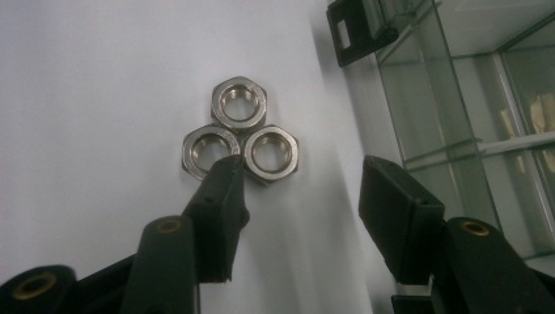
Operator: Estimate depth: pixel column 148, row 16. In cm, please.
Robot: 12.4 centimetres
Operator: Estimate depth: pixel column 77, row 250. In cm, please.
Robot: 10.5 centimetres
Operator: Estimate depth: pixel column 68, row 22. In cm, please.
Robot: 11.9 centimetres
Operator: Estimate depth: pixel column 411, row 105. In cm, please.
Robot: 10.5 centimetres
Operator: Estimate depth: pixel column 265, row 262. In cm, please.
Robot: 11.0 centimetres
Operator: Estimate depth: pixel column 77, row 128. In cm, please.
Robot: 11.2 centimetres
